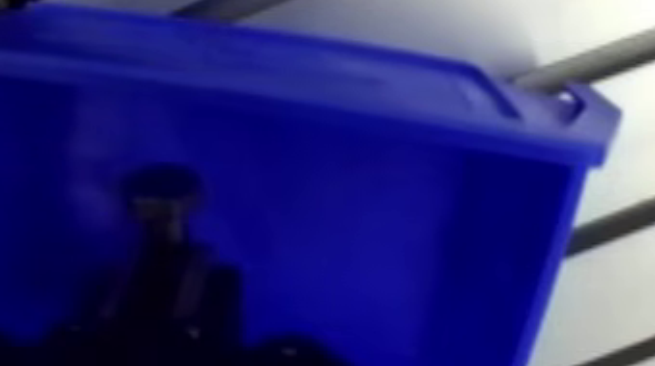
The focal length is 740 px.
Out of the spot at (243, 241) and the spot at (569, 133), which is closer in?
That's the spot at (569, 133).

Report the depth value at the spot at (155, 147). Round it.
Maybe 21 centimetres.

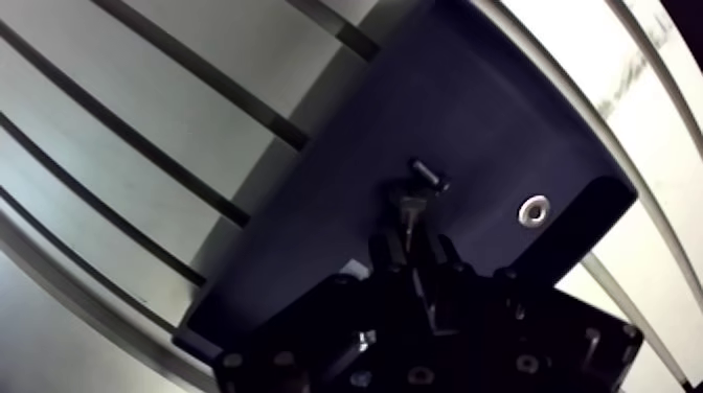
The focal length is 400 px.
Out of the spot at (440, 108) and the spot at (97, 280), which is closer in?
That's the spot at (440, 108).

Report the depth value at the spot at (203, 43). Round it.
Maybe 16 centimetres.

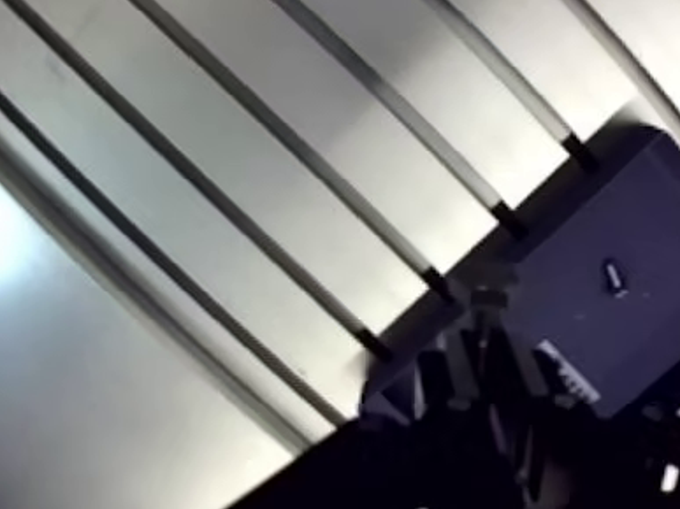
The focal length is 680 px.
Out of the spot at (470, 371) and the spot at (556, 130), which is closer in?
That's the spot at (470, 371).

Report the depth value at the spot at (209, 279). Round it.
Maybe 37 centimetres.

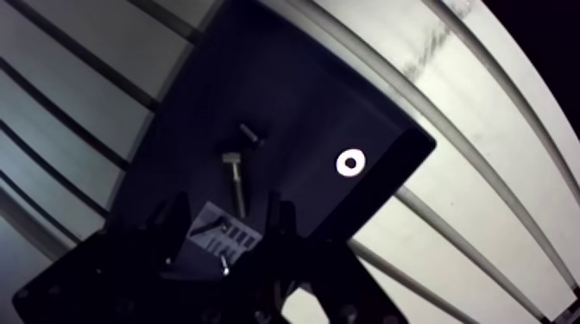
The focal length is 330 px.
Report the depth value at the spot at (517, 213). Round it.
Maybe 21 centimetres.

